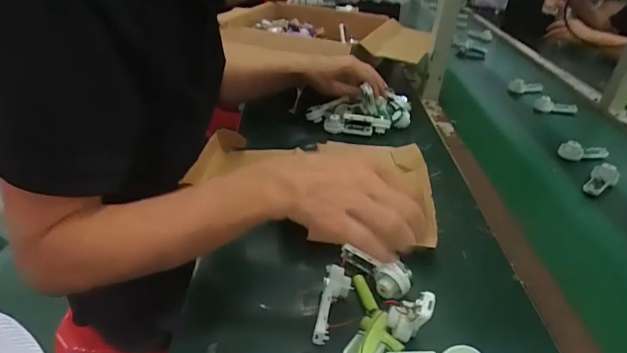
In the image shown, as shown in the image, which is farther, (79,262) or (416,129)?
(416,129)

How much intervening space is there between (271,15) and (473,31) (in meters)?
0.884

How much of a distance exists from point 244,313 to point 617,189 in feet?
2.181

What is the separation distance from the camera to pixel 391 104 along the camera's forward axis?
904mm

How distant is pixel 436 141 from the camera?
798 mm

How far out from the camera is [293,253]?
1.749ft

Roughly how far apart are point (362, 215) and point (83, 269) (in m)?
0.261

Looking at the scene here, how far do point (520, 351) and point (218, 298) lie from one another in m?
0.347

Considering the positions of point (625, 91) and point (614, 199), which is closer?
point (614, 199)

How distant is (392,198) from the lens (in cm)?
35.6

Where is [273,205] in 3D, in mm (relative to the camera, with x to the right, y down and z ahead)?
(-36, 26, 378)

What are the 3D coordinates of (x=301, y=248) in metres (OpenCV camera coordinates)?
(-0.015, 0.091, 0.536)

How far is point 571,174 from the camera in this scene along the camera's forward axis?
0.761m

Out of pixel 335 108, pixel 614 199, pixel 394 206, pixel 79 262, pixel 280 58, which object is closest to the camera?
pixel 394 206

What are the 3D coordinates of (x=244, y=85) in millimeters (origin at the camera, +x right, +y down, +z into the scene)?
(-143, -189, 865)

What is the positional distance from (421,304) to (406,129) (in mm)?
534

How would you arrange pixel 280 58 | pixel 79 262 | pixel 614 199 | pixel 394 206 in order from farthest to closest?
pixel 280 58, pixel 614 199, pixel 79 262, pixel 394 206

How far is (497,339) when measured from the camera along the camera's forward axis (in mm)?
487

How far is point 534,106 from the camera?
1.048 m

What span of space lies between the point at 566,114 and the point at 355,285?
2.743 feet

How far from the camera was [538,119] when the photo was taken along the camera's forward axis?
1.049m

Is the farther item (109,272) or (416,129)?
(416,129)

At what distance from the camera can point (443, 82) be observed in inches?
38.47
